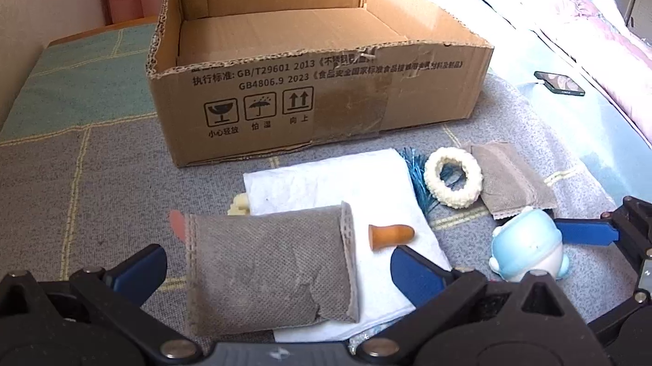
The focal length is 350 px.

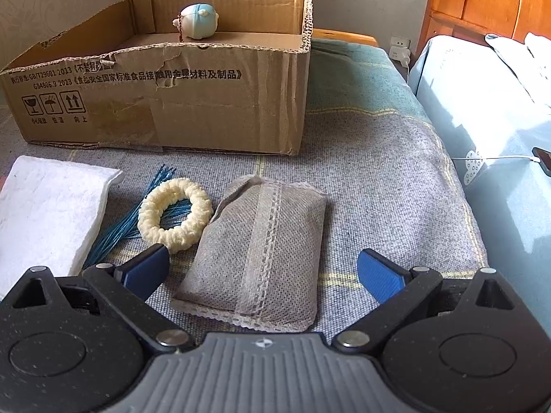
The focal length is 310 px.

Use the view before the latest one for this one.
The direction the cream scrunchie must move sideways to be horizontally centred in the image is left.
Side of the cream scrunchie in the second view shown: left.
